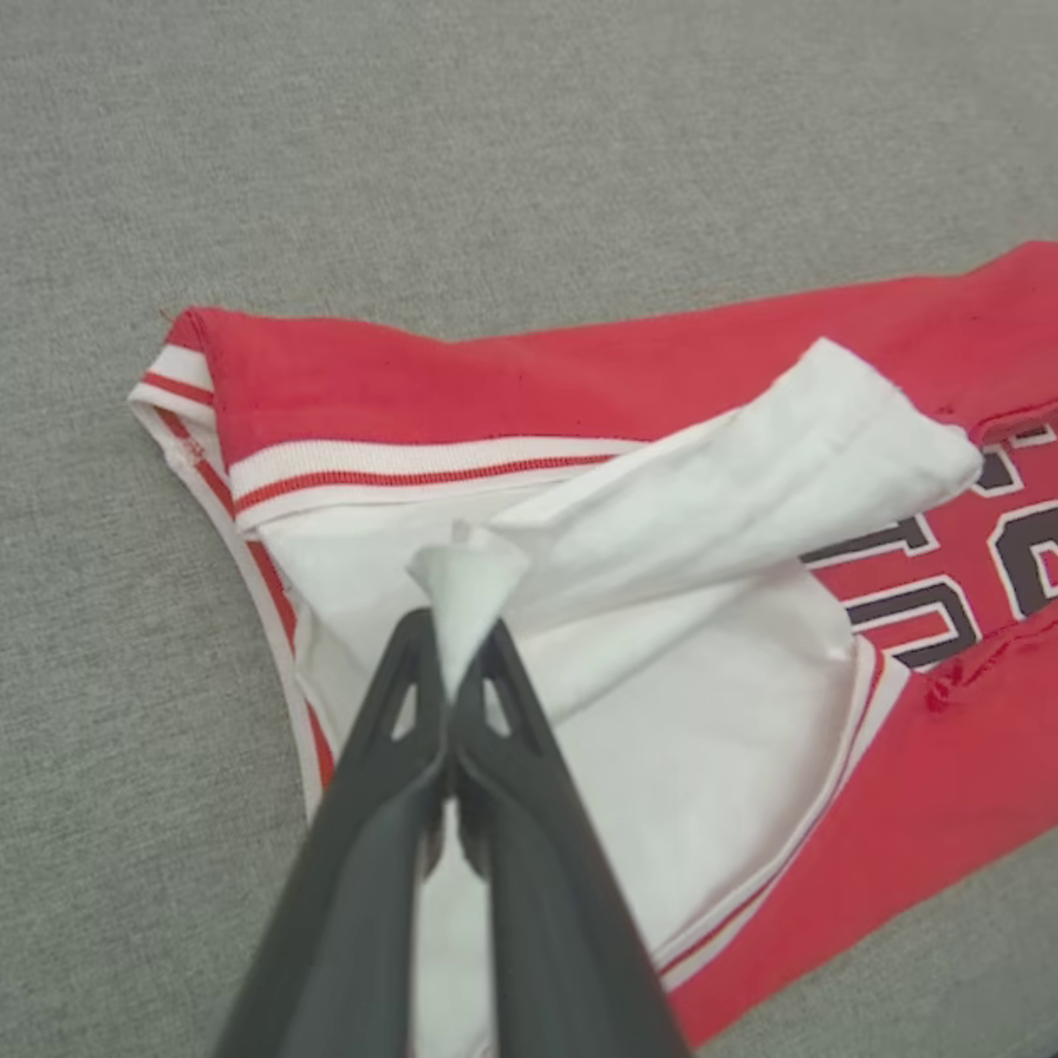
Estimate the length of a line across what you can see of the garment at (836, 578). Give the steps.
True span ~ 18.1 cm
Endpoints: (811, 294), (869, 929)
Span in pixels = sqrt((869 - 811)**2 + (929 - 294)**2) = 638 px
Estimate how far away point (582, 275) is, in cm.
24.1
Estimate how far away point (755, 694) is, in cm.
19.6
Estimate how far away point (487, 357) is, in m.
0.211
